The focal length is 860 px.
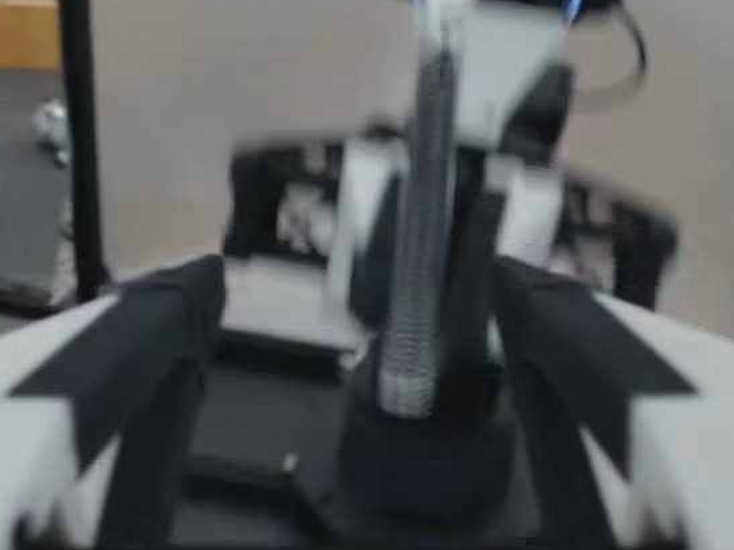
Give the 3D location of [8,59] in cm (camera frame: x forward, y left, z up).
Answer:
(292.1, 123.4, 74.3)

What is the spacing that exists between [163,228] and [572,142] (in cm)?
36.8

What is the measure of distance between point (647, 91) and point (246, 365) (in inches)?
16.16

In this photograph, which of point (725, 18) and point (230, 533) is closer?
point (230, 533)

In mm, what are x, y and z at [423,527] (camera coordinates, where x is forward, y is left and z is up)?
(568, -37, -168)

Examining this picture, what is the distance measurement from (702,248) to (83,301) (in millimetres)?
559

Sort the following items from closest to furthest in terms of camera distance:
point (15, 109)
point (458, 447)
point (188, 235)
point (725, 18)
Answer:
1. point (458, 447)
2. point (725, 18)
3. point (188, 235)
4. point (15, 109)

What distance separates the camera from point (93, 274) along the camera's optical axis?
74.8 centimetres

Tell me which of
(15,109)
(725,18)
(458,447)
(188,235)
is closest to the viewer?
(458,447)

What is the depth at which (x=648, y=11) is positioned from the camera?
680 millimetres

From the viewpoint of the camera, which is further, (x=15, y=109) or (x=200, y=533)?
(x=15, y=109)

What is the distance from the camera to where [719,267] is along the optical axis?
79.1cm

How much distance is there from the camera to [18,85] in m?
3.055

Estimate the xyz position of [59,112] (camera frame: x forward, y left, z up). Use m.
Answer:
(2.570, 0.930, 0.494)

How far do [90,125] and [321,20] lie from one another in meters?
0.203

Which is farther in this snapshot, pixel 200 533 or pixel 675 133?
pixel 675 133

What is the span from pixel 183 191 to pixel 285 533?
0.319m

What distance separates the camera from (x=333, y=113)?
72.3 cm

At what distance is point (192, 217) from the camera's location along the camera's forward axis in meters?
0.771

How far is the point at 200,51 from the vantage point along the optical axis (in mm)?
683

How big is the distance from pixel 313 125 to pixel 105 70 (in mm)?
174

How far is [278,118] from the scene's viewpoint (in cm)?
72.5

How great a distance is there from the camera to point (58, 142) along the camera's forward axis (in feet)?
8.377
